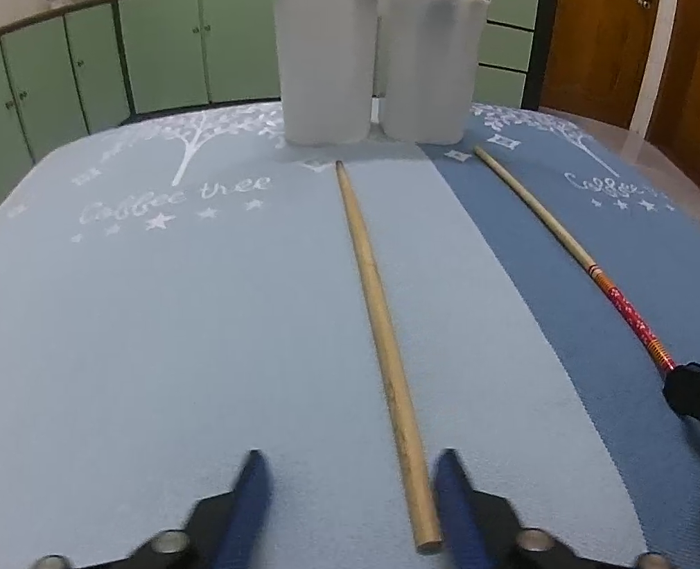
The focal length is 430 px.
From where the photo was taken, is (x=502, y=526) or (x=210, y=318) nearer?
(x=502, y=526)

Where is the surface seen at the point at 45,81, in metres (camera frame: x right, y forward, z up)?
(-1.209, 1.248, 0.882)

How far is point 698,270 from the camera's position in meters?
0.215

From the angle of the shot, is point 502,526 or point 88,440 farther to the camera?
point 88,440

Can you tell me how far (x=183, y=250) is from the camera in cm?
20.6

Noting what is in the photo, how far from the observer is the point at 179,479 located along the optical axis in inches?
4.53

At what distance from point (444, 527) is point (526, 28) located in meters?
2.189

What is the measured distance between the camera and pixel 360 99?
11.47 inches

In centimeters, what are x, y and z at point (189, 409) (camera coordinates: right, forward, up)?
(-5.6, 13.6, -4.2)

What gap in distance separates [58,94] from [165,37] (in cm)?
66.3

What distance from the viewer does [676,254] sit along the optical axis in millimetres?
225

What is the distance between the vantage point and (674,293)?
0.633 feet

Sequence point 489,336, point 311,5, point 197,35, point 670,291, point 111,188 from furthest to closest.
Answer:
point 197,35 > point 111,188 > point 311,5 > point 670,291 > point 489,336

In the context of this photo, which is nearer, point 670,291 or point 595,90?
point 670,291

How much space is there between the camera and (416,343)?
16.1cm

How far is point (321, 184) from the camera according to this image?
258mm

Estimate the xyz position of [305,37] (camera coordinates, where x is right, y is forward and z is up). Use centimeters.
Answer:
(-2.9, 25.2, 16.9)

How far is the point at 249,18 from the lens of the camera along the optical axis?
172.3cm

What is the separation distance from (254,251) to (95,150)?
25.6cm

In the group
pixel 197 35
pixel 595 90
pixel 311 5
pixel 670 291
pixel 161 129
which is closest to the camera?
pixel 670 291

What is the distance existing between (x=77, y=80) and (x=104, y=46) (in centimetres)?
30.6

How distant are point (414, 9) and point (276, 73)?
1.935 meters

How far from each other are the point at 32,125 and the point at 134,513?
1.761 meters
